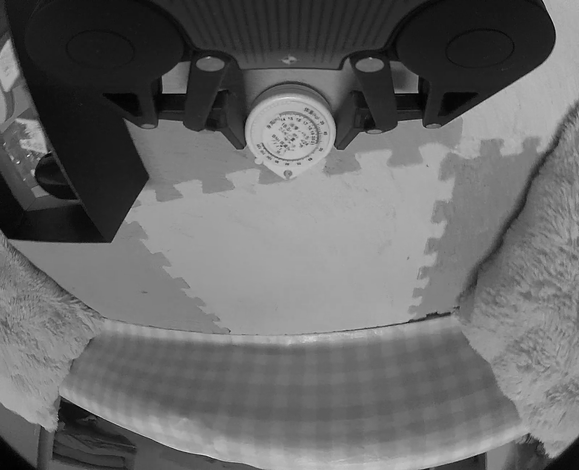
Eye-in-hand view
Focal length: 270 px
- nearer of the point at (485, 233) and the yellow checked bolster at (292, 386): point at (485, 233)
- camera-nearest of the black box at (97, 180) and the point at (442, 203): black box at (97, 180)
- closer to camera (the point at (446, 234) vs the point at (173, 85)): point at (173, 85)
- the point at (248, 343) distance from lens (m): 0.40
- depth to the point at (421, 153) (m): 0.17
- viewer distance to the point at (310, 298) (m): 0.31
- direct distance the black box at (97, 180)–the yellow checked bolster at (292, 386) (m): 0.35
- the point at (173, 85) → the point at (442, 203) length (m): 0.22
